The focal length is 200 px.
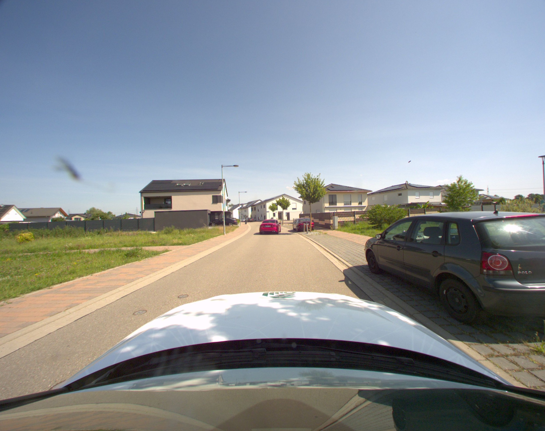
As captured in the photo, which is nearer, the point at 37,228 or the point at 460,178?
the point at 460,178

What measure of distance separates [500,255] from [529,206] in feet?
37.3

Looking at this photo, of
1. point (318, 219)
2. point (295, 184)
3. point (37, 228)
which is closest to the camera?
point (295, 184)

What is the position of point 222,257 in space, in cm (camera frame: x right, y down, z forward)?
(-208, 166, 792)

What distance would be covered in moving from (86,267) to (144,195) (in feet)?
109

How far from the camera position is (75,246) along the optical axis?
11.5 meters

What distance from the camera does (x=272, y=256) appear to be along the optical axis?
800 centimetres

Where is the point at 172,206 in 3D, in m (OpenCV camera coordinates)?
(-17.92, -1.36, 35.29)

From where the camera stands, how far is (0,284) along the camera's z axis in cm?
469

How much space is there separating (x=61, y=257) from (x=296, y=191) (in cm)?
1604

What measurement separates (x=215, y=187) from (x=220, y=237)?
22.8 metres

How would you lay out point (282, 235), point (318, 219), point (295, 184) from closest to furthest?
1. point (282, 235)
2. point (295, 184)
3. point (318, 219)

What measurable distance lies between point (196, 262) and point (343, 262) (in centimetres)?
505

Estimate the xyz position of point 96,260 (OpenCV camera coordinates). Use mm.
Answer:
(-6520, 1642, 7394)

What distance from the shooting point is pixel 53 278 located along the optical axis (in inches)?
196

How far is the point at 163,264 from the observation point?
266 inches

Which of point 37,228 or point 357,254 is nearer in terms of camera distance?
point 357,254

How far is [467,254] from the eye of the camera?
2683 mm

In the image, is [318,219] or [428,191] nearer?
[318,219]

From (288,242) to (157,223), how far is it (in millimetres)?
28040

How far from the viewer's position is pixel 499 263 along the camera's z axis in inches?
97.4

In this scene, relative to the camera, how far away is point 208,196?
36111mm

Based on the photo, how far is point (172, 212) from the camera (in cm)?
3289
